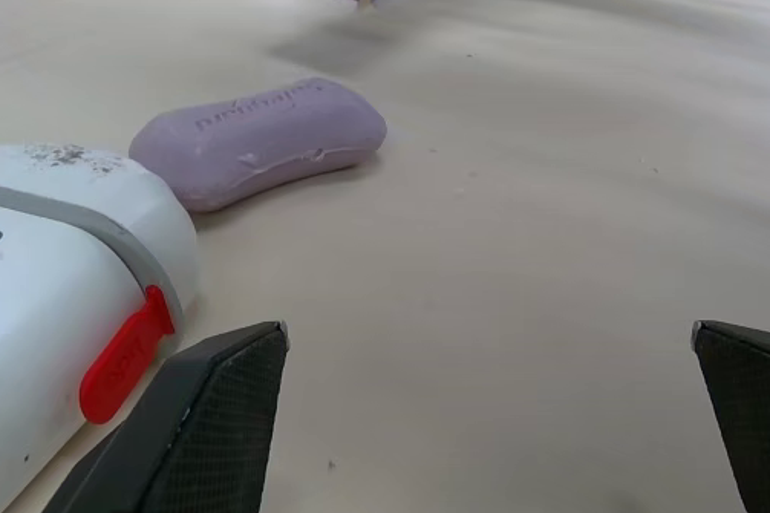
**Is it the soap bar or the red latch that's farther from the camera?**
the soap bar

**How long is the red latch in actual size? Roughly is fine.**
3 centimeters

